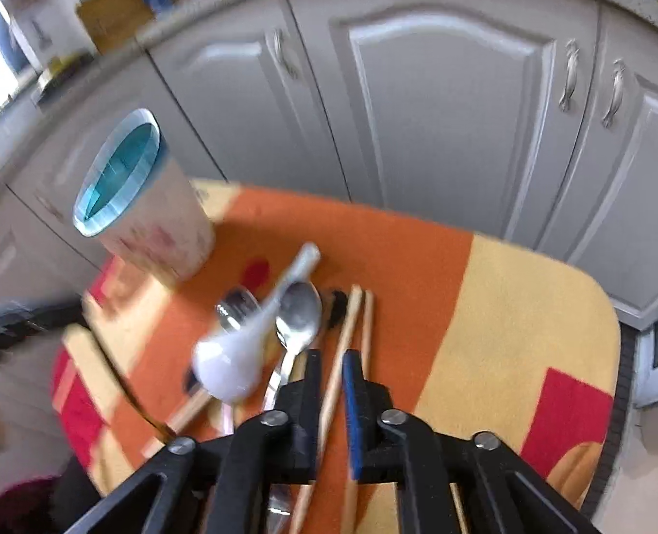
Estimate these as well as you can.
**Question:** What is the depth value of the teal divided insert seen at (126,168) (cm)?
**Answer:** about 25.8 centimeters

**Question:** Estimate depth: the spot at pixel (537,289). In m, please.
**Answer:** about 0.193 meters

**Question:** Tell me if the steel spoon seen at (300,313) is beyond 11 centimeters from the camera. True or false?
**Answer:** true

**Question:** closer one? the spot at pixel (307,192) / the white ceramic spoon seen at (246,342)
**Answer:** the white ceramic spoon seen at (246,342)

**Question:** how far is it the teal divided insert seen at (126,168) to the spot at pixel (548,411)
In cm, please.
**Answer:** about 43.6 centimeters

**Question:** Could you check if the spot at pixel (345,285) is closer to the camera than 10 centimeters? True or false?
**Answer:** false

